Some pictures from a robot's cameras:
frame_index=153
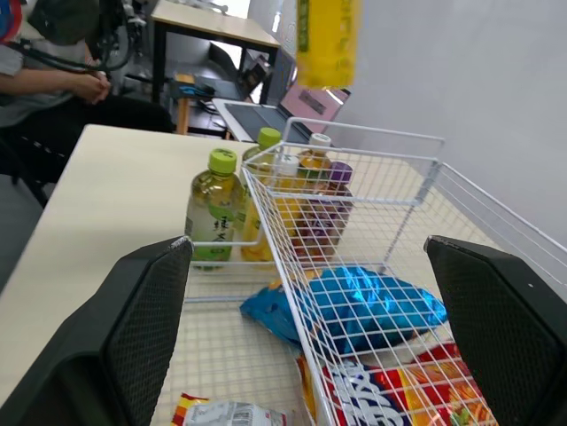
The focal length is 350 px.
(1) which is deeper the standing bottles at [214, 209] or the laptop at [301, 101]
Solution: laptop
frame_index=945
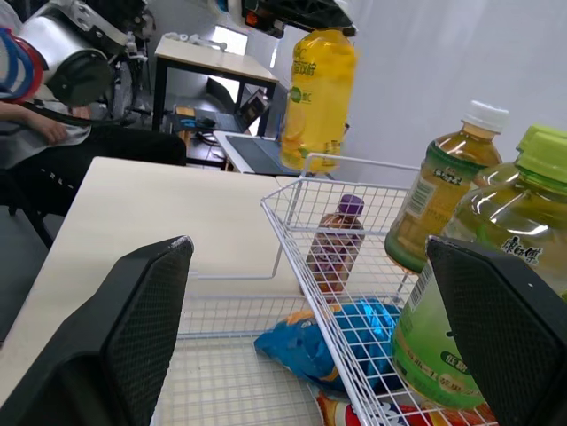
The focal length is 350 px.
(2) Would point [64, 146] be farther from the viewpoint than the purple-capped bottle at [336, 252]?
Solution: yes
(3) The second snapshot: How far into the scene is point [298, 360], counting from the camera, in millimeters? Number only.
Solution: 302
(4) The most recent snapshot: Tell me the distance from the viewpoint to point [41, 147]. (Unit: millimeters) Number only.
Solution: 1011
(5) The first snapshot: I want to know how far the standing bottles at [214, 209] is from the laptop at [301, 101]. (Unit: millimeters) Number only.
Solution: 1002
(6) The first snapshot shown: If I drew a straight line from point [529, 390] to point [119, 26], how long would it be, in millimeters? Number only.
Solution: 451
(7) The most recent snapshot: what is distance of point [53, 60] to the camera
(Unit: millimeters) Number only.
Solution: 307
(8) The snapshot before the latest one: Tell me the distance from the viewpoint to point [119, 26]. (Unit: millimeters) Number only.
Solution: 374
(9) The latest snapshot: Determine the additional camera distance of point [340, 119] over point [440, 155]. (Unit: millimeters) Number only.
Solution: 59
